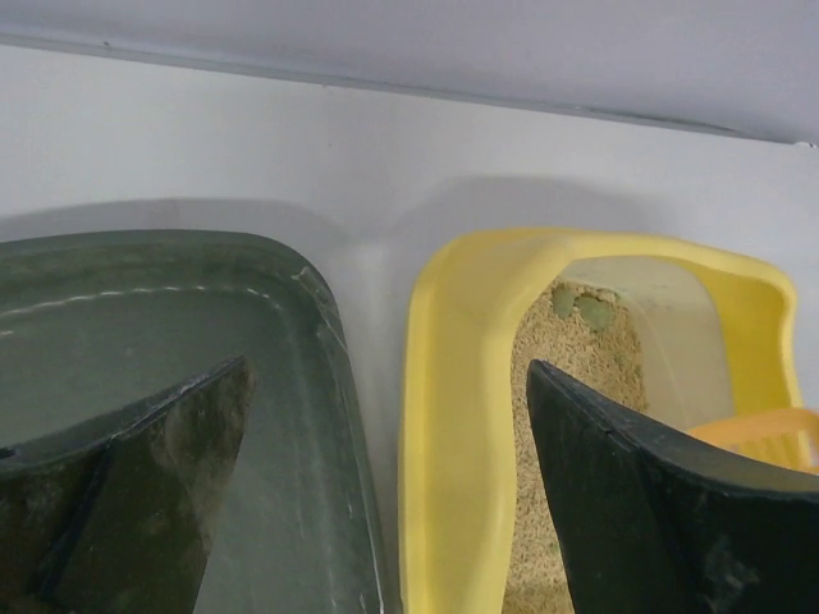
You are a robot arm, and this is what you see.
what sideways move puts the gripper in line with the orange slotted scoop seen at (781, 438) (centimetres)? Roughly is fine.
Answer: right 24 cm
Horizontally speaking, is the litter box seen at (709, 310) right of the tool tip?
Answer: yes
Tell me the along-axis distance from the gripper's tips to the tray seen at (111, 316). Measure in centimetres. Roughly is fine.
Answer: approximately 12 cm
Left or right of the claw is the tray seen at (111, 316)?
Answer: left
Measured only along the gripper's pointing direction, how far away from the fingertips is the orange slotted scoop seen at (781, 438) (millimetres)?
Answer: approximately 65 mm
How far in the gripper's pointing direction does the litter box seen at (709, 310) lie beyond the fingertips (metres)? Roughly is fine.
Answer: approximately 0.18 m
